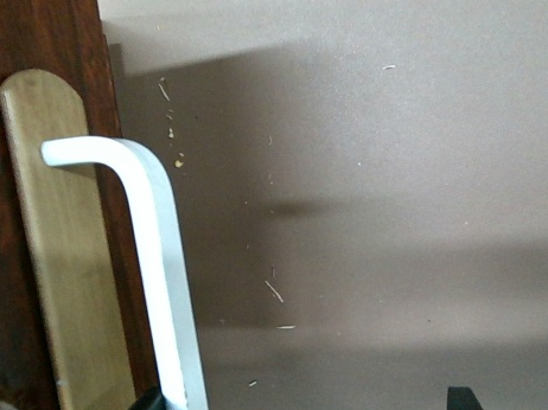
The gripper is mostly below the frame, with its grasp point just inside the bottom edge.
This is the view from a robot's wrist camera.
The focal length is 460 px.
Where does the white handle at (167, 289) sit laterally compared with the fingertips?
Left by 3.9 centimeters
